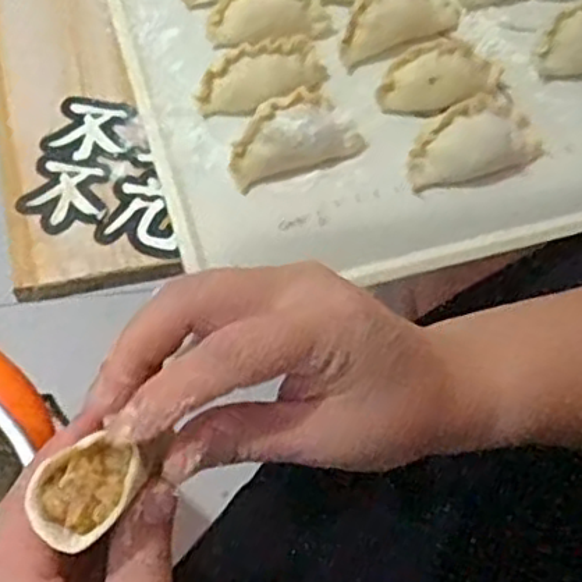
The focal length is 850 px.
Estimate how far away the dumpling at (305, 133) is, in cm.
37.4
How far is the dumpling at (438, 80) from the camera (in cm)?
39.2
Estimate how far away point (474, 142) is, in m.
0.370
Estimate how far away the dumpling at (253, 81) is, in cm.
38.8
